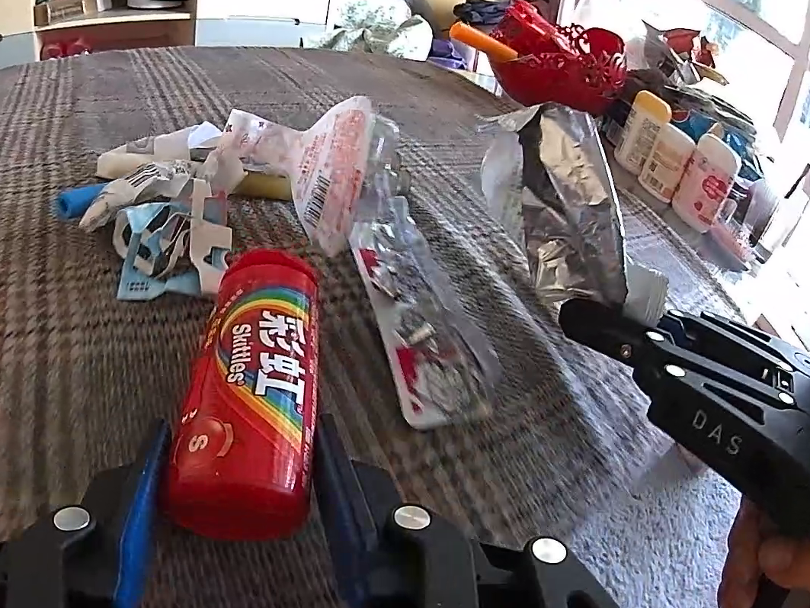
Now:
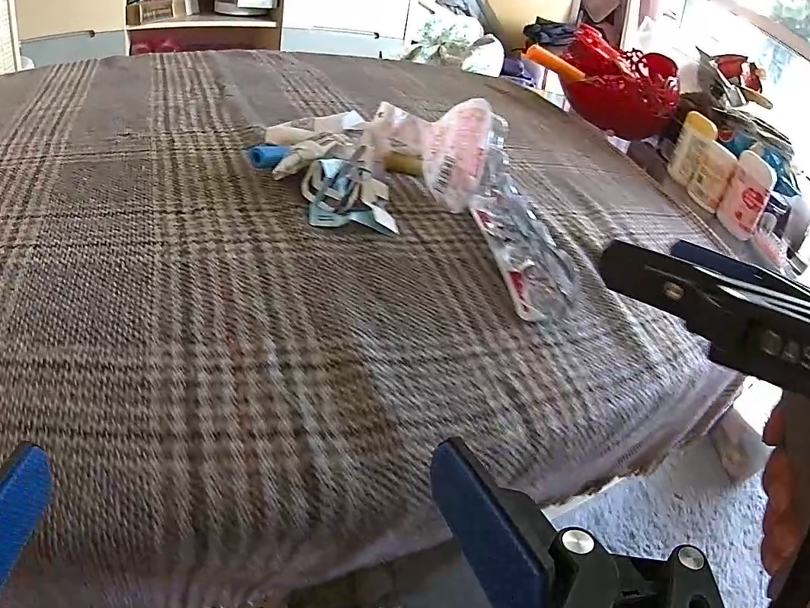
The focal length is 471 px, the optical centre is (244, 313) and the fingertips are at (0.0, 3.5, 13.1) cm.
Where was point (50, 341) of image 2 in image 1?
out of view
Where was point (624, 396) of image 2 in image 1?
[558, 520]
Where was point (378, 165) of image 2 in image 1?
[218, 202]
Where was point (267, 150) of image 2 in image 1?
[77, 194]
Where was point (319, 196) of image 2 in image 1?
[135, 253]
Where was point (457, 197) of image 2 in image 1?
[330, 235]
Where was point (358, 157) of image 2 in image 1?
[188, 195]
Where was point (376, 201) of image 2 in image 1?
[209, 255]
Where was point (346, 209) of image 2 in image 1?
[166, 271]
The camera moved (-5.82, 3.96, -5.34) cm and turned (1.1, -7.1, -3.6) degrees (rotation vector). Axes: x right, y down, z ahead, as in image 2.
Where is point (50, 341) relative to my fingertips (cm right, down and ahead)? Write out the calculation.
Match in image 1: out of view, so can't triangulate
Depth by eye ≈ 16.7 cm
Right of the camera ≈ -7.3 cm
Down from the camera ≈ 1.1 cm
From the fingertips = (right, down, depth) - fingertips = (-7.3, 1.1, 16.7) - (0.0, 3.5, 13.1) = (-7.3, -2.4, 3.6) cm
Would the fingertips close on that exact spot? no
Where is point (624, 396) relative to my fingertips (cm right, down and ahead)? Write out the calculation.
Match in image 1: (558, 520)
Lens distortion: too large to triangulate
Depth by eye ≈ 15.8 cm
Right of the camera ≈ 17.1 cm
Down from the camera ≈ 3.7 cm
From the fingertips = (right, down, depth) - fingertips = (17.1, 3.7, 15.8) - (0.0, 3.5, 13.1) = (17.1, 0.2, 2.7) cm
Would the fingertips close on that exact spot? no
